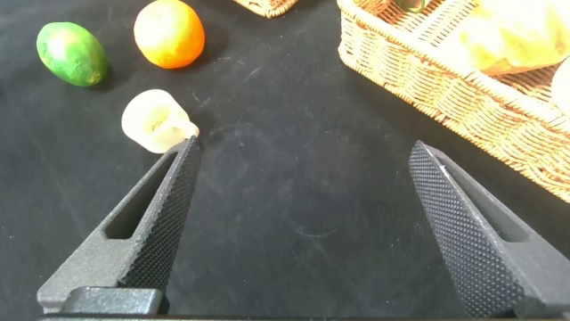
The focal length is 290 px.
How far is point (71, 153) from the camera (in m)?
0.33
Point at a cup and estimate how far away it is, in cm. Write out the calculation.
Position in the image: (157, 120)
Endpoints: (137, 143), (179, 104)
Size in pixels = √((179 - 137)² + (143 - 104)²) = 57 px
Physical size ≈ 5.4 cm
Distance from the camera = focal length × physical size / size in pixels = 290 × 5.4 / 57 = 27.5 cm
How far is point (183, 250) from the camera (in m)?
0.26
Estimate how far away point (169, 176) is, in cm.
10.5
